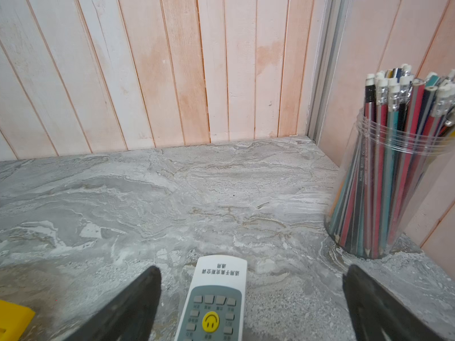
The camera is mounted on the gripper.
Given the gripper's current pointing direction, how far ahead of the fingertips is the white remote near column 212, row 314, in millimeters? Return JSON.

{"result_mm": 33}

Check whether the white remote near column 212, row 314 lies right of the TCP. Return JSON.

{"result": false}

